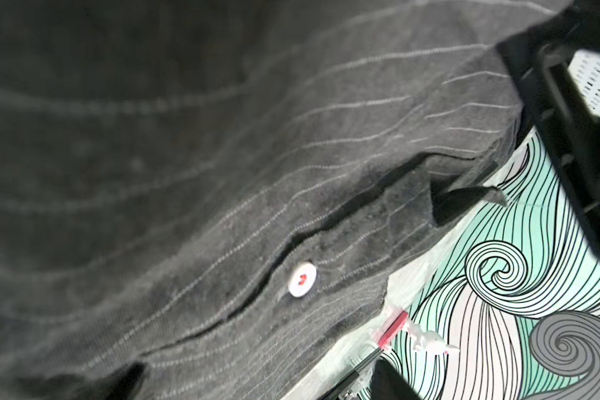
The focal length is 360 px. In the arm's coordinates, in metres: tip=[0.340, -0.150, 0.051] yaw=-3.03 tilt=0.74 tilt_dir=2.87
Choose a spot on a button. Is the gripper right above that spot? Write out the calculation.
Button: pixel (300, 279)
Spot straight below the gripper: (210, 308)
Error right in the image ≈ 0.035 m
Error up in the image ≈ -0.017 m, ignoring height (the point only appears above the landing spot because of the viewpoint)
Image right, in the arm's axes = (cos(yaw), sin(yaw)) = (cos(-3.03), sin(-3.03)) = (-0.994, -0.111)
Image up, in the arm's axes = (-sin(yaw), cos(yaw)) = (0.111, -0.994)
Move = error right * image right + error up * image up = 0.035 * (-0.994, -0.111) + (-0.017) * (0.111, -0.994) = (-0.037, 0.013) m
Target = tip + move = (0.340, -0.150) + (-0.037, 0.013) = (0.303, -0.137) m
Length of the move = sqrt((-0.037)^2 + 0.013^2) = 0.039 m
Lined up (within 0.02 m)? 0.039 >= 0.02, so no
